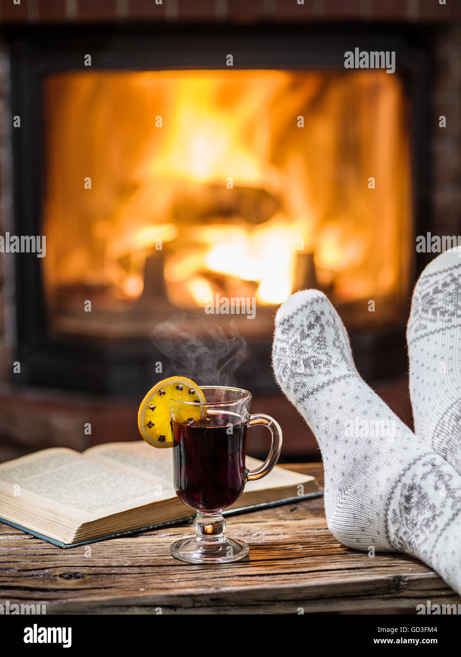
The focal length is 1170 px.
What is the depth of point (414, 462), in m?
0.97
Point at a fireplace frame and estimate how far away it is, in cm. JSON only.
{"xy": [182, 53], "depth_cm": 185.8}
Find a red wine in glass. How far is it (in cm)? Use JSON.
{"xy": [210, 461], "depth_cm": 95.4}
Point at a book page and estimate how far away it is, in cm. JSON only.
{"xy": [164, 466], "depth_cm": 114.3}
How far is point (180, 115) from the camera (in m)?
1.92
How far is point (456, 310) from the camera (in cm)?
111.0
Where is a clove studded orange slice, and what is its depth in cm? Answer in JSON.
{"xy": [161, 409], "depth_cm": 99.3}
